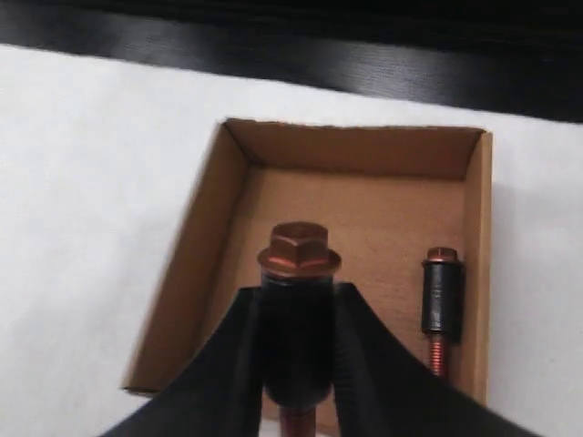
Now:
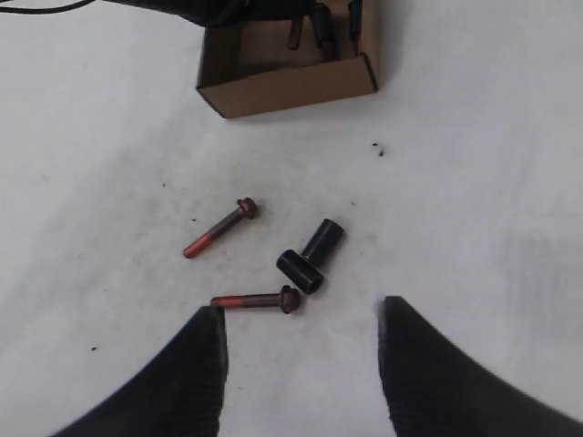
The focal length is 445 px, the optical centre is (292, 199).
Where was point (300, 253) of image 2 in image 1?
out of view
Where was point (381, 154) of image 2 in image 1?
out of view
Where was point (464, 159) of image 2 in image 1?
out of view
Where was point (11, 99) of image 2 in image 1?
out of view
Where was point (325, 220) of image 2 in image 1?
out of view
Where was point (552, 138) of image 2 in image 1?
out of view
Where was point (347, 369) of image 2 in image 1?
out of view
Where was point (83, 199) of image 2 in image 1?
out of view
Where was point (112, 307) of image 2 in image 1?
out of view
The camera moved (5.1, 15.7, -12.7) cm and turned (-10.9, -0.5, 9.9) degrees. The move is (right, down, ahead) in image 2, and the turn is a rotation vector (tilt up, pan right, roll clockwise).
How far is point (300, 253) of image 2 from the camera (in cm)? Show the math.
In image 1: out of view, so can't triangulate
Estimated depth ≈ 34.2 cm
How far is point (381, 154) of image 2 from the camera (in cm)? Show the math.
In image 1: out of view, so can't triangulate
Estimated depth ≈ 35.0 cm
